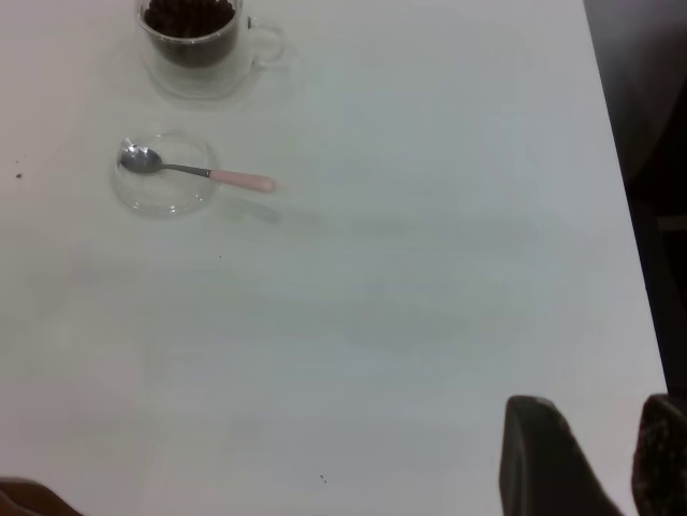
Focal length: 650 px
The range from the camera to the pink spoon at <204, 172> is 55.5 cm.
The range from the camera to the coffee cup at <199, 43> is 53.0 cm.
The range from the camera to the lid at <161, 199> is 54.2 cm.
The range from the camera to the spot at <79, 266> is 51.0 cm.
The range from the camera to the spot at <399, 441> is 45.9 cm.
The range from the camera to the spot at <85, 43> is 61.8 cm.
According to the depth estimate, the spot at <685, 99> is 78.7 cm from the camera.
